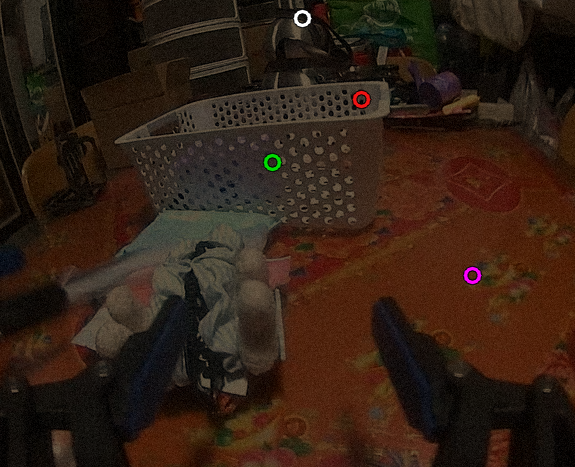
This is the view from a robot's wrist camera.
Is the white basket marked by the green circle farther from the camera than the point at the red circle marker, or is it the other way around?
The point at the red circle marker
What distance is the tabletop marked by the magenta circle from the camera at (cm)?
25.0 cm
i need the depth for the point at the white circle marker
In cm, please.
46.9 cm
